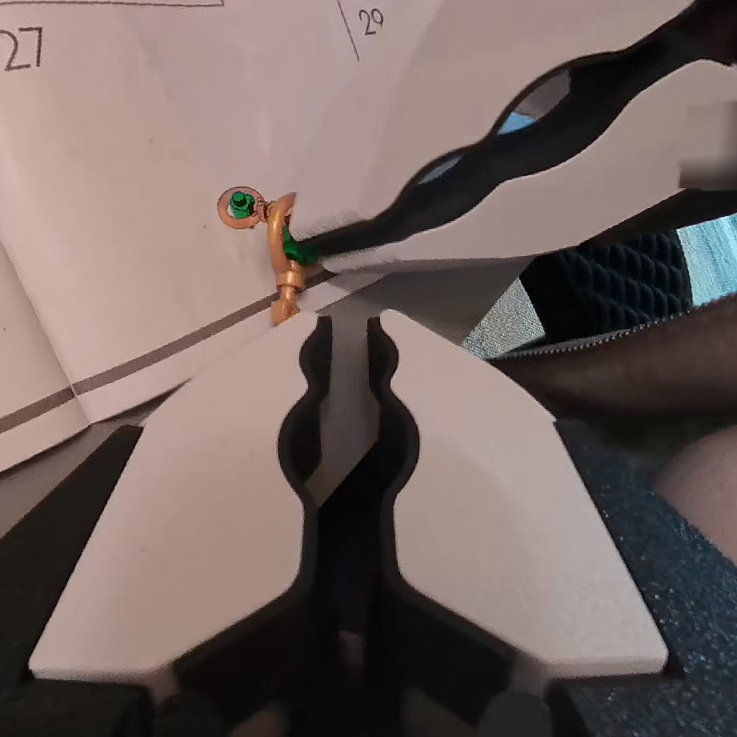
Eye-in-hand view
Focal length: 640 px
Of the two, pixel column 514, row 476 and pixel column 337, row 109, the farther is pixel column 337, row 109.
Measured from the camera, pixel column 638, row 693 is 6 centimeters away.
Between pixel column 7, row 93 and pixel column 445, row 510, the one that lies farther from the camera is pixel column 7, row 93.
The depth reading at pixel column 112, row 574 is 7 centimeters.
